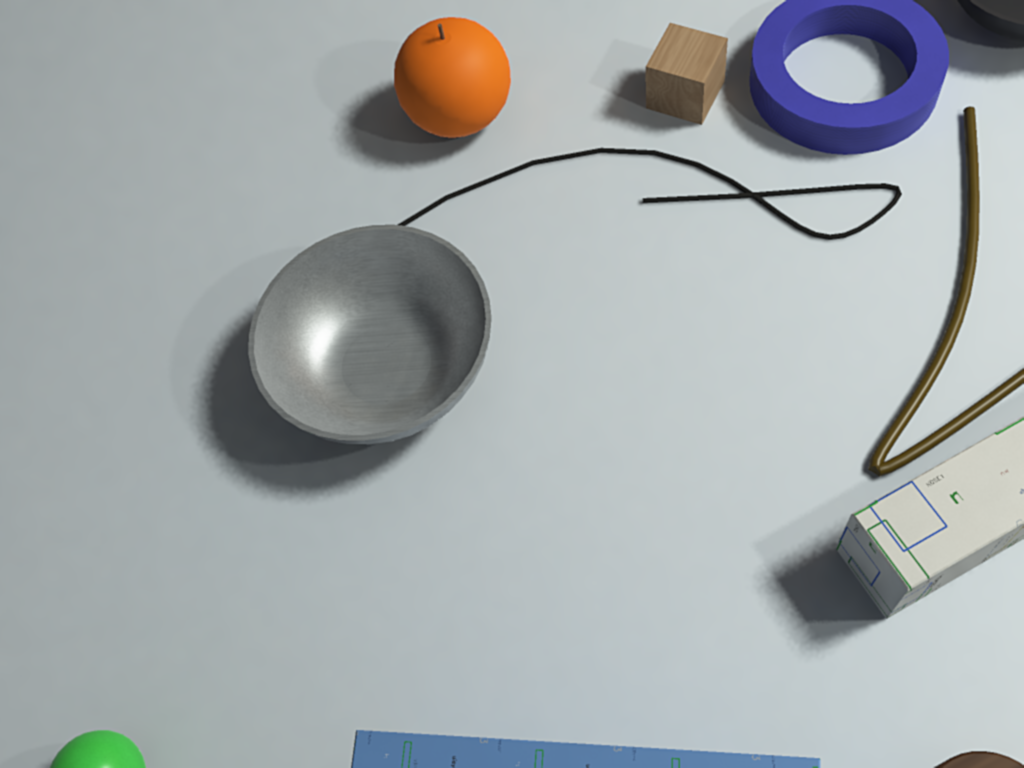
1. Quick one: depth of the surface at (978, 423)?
Looks like 54.2 cm.
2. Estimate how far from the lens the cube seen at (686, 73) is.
Roughly 61.9 cm.
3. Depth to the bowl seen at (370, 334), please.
Looks like 60.4 cm.
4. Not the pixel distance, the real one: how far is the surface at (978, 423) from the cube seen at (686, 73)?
25.3 cm
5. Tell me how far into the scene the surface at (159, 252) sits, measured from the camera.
Its depth is about 65.3 cm.
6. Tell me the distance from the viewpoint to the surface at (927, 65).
It's 61.6 cm away.
